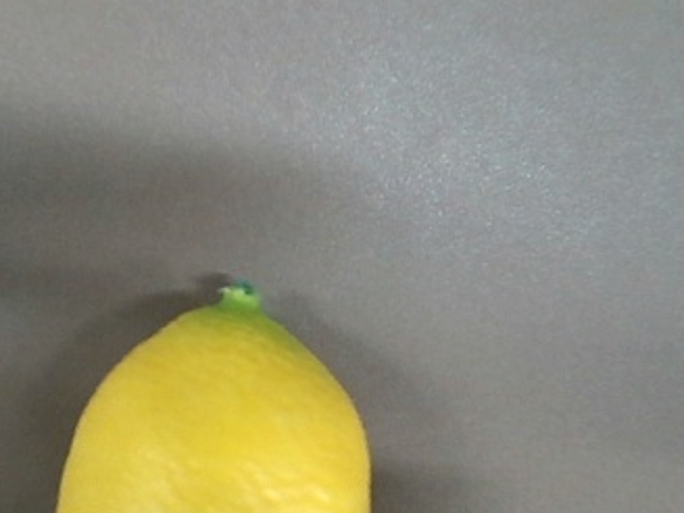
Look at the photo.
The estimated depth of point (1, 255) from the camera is 0.17 m.
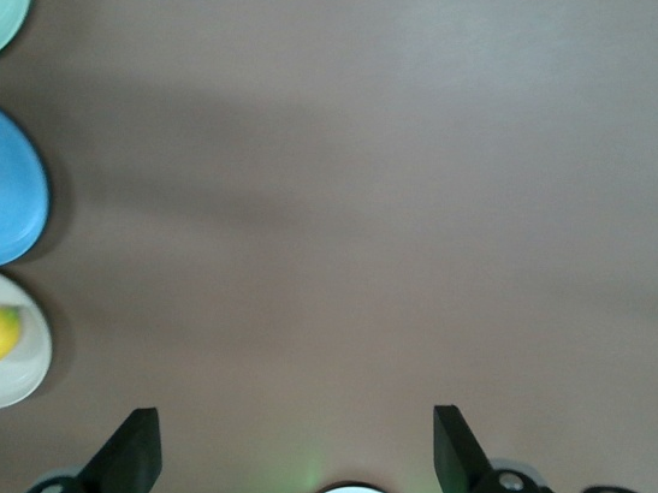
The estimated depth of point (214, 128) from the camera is 0.49 m.
